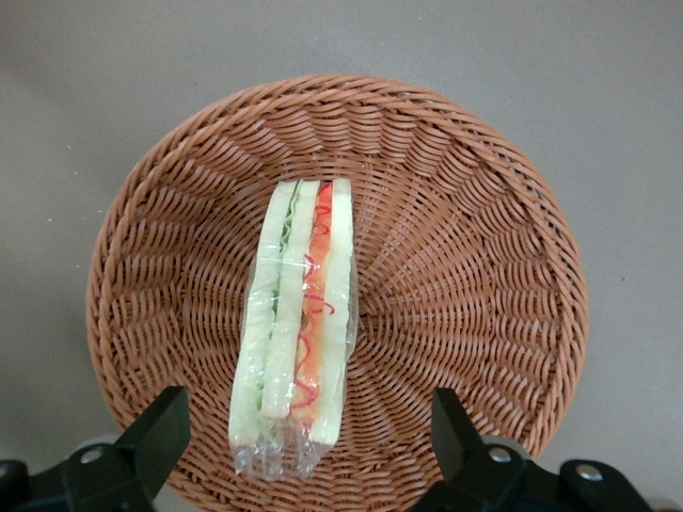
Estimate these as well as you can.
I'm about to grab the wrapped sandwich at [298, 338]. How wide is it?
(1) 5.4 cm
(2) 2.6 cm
(1)
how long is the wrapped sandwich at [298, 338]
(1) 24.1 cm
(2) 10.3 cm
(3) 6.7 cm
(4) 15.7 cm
(4)
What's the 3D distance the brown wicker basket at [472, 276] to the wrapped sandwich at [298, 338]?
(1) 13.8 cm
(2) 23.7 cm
(1)
